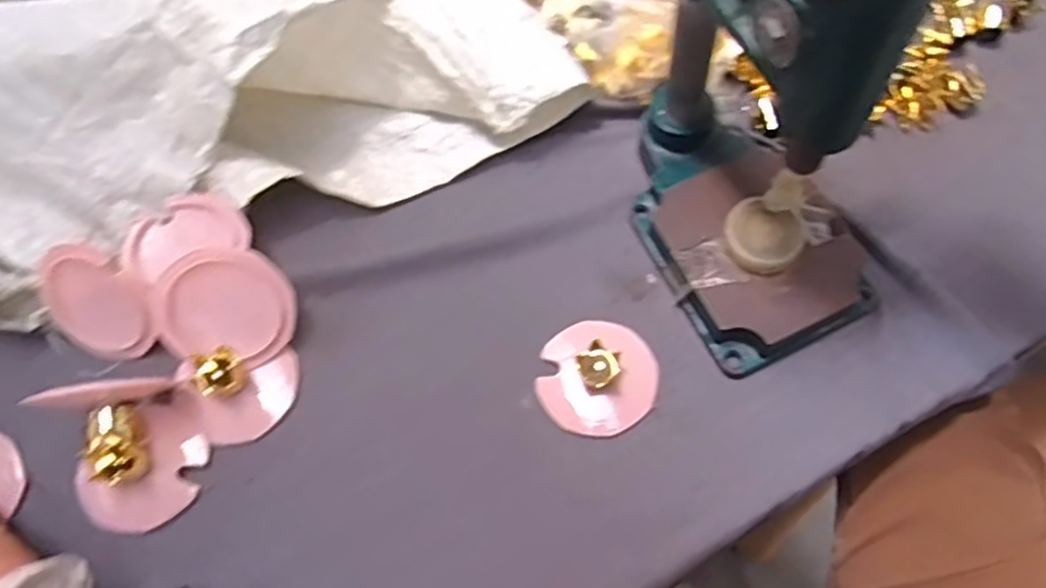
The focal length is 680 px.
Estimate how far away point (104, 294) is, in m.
0.421
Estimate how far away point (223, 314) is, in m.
0.410
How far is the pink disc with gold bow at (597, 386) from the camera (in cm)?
42.6
